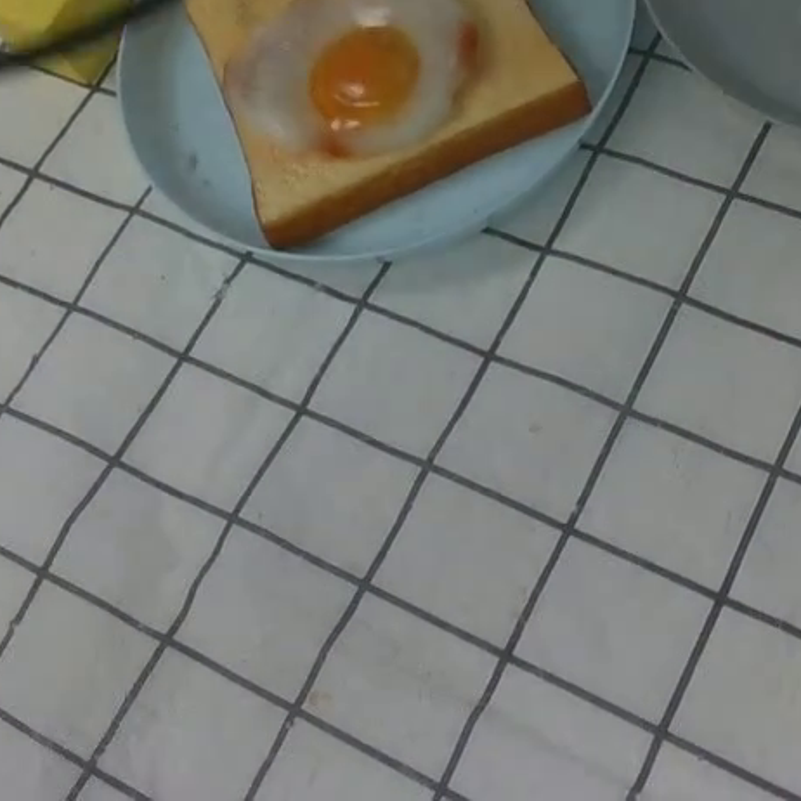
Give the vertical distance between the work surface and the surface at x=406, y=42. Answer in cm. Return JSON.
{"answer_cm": 2.4}

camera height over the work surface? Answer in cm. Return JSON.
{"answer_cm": 43.4}

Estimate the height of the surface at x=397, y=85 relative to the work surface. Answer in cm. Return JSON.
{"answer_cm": 2.5}

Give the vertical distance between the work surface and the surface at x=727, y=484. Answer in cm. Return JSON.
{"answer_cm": 0.0}

